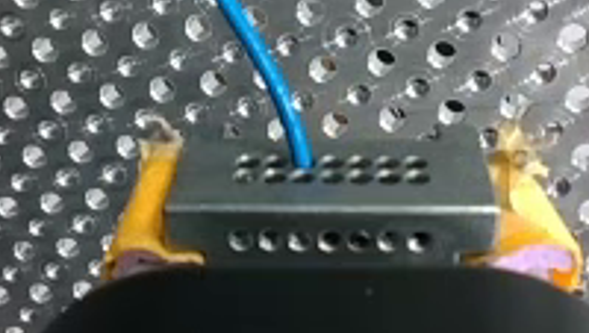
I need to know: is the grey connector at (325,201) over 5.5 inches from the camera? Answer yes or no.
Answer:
No.
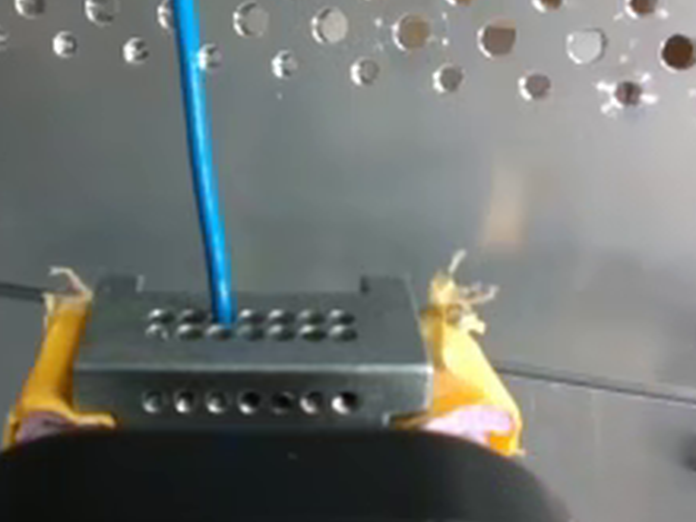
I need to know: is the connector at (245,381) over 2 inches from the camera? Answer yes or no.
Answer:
Yes.
